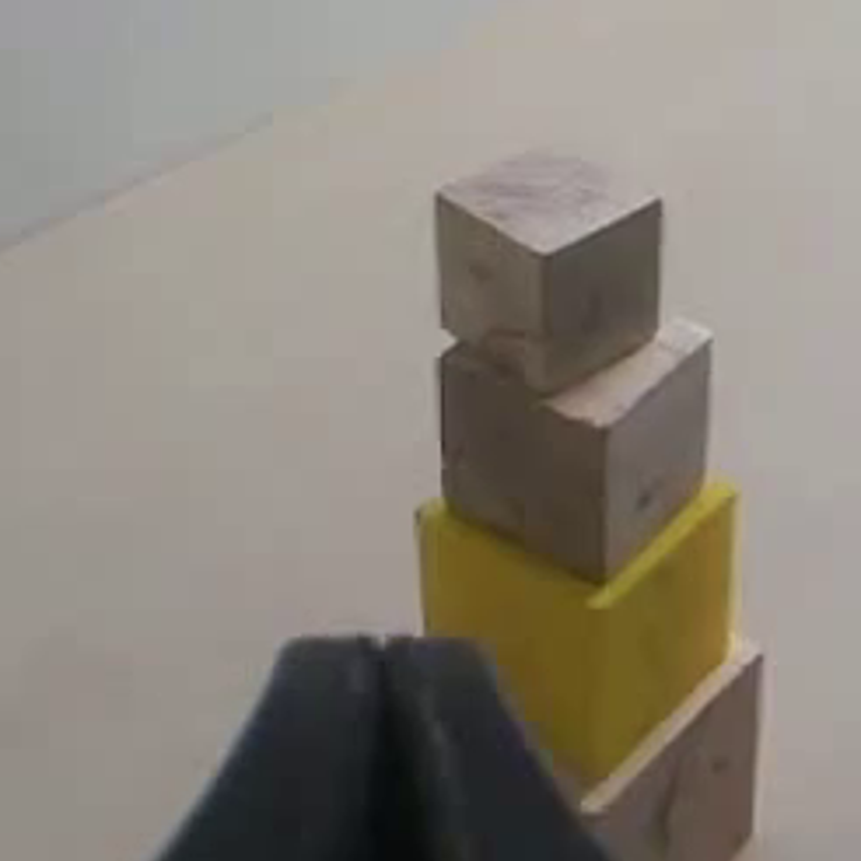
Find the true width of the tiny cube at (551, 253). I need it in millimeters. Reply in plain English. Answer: The width of the tiny cube at (551, 253) is 52 millimetres.
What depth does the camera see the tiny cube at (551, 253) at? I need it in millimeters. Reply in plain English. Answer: Measured from the camera, the tiny cube at (551, 253) is 380 millimetres away.
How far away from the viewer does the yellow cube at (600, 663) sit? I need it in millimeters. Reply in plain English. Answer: The depth of the yellow cube at (600, 663) is 422 millimetres.
